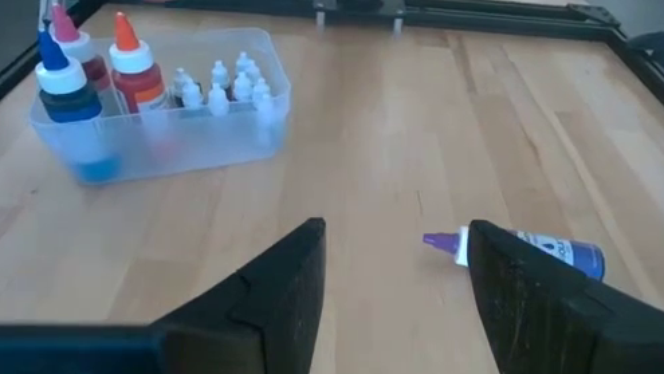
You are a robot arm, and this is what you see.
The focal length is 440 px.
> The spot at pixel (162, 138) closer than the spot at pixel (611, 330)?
no
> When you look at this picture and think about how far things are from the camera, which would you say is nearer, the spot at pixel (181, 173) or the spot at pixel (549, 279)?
spot at pixel (549, 279)
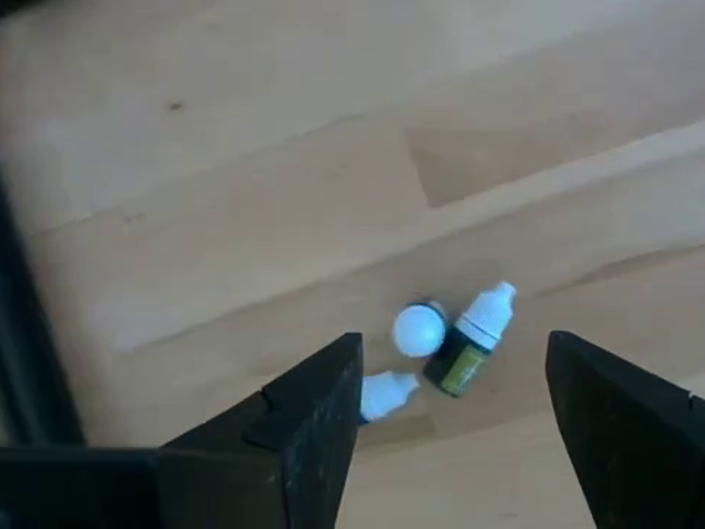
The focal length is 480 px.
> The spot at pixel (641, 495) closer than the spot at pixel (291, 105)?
yes
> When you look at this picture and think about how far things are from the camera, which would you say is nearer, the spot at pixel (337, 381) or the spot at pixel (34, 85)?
spot at pixel (337, 381)
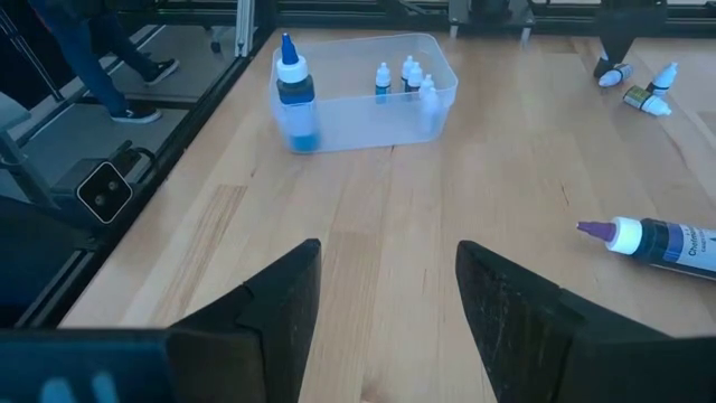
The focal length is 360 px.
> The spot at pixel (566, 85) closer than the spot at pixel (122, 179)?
no
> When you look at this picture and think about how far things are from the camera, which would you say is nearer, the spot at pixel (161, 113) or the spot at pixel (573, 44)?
spot at pixel (573, 44)
